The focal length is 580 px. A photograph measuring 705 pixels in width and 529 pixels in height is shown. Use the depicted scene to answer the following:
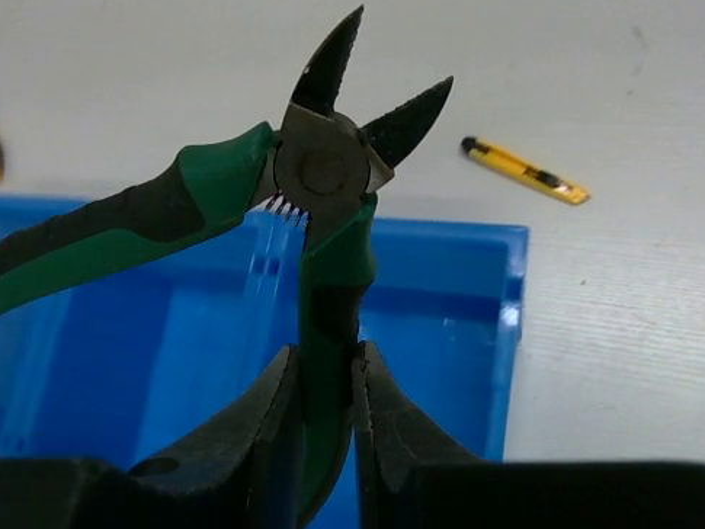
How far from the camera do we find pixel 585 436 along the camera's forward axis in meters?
0.37

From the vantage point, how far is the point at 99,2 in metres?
0.64

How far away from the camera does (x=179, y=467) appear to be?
7.0cm

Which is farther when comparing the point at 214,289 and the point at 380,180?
the point at 214,289

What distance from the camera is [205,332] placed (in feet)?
1.56

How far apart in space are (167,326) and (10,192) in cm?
26.4

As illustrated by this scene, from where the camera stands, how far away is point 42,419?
36.8 centimetres

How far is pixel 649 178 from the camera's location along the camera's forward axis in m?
0.41

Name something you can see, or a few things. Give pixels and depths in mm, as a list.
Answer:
- dark green pliers (314,175): 110 mm
- blue tray (470,305): 416 mm

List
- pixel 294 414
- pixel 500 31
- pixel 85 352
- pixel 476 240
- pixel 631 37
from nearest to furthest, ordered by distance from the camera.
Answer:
pixel 294 414 → pixel 476 240 → pixel 85 352 → pixel 631 37 → pixel 500 31

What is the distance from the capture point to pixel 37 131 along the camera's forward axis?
61.1 centimetres

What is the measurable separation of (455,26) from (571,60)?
0.10 metres

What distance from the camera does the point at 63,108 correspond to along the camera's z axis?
0.61 meters

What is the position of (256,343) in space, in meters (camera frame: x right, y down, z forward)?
(-0.057, 0.047, 0.338)

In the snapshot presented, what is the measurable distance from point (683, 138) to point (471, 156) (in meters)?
0.15

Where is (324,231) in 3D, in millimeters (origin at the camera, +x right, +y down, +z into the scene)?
(-6, -6, 115)

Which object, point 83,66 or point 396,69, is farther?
point 83,66

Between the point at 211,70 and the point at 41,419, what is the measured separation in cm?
35.7
